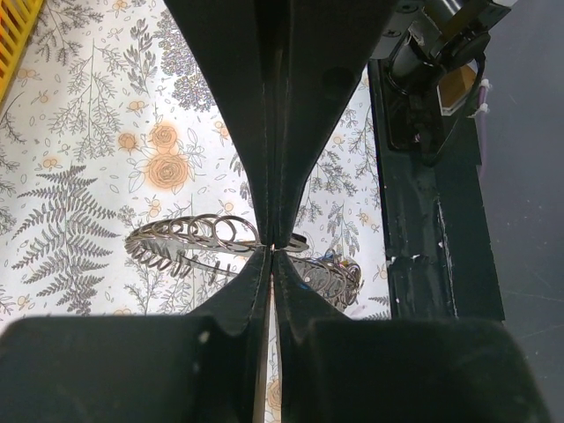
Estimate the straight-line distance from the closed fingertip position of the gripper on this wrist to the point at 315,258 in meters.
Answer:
0.214

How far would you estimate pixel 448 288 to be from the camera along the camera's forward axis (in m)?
0.366

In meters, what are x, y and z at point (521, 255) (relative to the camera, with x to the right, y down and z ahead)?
(0.278, 0.046, 0.386)

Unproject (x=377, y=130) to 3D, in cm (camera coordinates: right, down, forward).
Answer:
(12.2, -10.0, 41.2)

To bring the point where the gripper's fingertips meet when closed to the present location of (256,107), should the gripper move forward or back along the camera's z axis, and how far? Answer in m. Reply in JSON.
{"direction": "back", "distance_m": 0.056}

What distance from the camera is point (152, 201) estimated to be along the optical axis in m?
0.359

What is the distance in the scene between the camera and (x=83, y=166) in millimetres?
362

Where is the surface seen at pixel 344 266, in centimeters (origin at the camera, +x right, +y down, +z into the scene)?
(7.1, 5.4, 35.8)

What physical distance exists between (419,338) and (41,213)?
39.9 centimetres

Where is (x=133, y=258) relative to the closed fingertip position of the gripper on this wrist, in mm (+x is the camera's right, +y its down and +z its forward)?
(-139, 25, 191)

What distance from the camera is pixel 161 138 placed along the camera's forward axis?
0.380m

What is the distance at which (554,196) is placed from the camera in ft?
1.352

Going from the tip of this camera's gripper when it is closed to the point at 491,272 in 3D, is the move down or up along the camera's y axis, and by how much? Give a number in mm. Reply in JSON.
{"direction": "down", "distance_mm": 46}

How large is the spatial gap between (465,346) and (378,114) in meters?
0.422

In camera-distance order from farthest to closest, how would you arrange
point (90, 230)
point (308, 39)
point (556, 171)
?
point (556, 171) → point (90, 230) → point (308, 39)

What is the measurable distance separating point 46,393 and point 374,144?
1.350ft

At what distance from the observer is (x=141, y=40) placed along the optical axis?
0.411 m

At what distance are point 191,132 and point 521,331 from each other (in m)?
0.416

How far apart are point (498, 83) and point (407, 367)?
53.9cm

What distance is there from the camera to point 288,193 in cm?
11.7

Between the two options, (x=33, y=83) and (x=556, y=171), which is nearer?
(x=33, y=83)

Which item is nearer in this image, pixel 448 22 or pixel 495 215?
pixel 448 22

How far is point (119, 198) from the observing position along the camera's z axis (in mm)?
357

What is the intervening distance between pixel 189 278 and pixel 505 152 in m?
0.403

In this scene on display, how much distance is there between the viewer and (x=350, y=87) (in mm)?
83

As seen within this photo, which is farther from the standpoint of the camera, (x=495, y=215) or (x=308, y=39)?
(x=495, y=215)

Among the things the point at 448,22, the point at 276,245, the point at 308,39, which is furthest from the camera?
the point at 448,22
